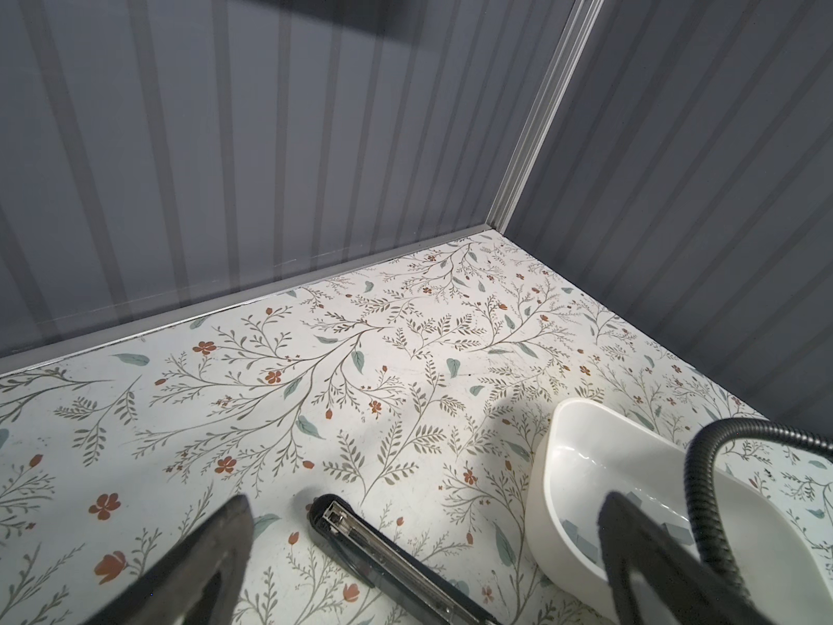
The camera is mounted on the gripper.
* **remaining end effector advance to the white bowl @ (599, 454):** 21.4 cm
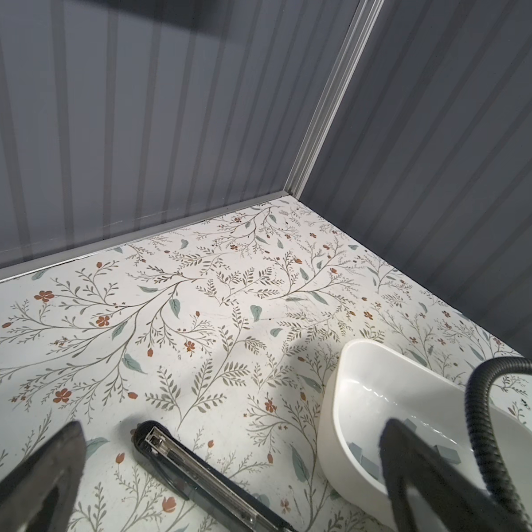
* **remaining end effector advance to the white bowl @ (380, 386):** 21.4 cm
